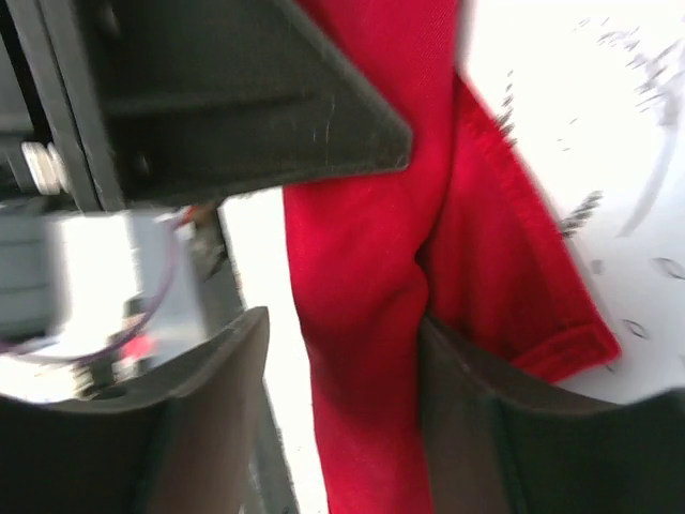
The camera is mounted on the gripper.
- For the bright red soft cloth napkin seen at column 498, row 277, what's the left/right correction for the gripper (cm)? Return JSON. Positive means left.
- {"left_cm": -4.5}
